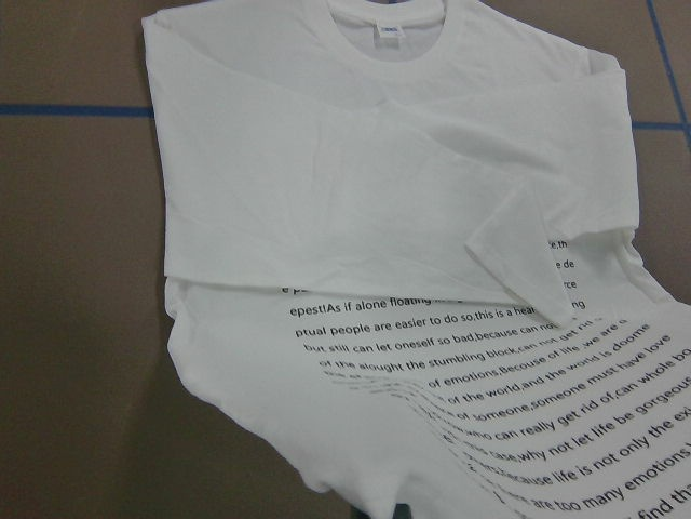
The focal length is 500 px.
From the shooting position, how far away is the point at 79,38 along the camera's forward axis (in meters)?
0.47

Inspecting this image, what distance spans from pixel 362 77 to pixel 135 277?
306 mm

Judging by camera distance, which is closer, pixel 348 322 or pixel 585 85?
pixel 348 322

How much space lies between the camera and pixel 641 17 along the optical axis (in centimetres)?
68.3

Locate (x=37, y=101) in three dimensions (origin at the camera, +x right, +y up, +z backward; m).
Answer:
(-0.273, 0.143, -0.442)

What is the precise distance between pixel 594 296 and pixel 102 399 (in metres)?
0.48

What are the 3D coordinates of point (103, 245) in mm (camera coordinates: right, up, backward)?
(-207, 14, -428)

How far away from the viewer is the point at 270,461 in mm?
422

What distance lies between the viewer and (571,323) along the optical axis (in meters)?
0.51

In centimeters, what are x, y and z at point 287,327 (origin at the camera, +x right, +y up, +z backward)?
(-5.1, -5.6, -43.6)

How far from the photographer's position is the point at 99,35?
1.546 feet

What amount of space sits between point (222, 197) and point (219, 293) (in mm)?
89

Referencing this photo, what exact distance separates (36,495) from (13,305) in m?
0.15

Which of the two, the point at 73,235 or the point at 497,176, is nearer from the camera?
the point at 73,235

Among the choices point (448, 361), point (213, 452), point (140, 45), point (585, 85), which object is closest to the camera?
point (213, 452)

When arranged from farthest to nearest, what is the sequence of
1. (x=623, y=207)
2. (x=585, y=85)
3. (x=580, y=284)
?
(x=585, y=85), (x=623, y=207), (x=580, y=284)

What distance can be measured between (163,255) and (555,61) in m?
0.51

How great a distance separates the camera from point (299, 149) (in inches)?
19.30

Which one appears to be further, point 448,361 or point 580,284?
point 580,284

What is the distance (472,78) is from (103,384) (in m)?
0.49

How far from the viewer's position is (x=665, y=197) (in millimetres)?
612

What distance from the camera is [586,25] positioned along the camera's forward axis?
0.65m

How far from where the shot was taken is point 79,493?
38.1 cm
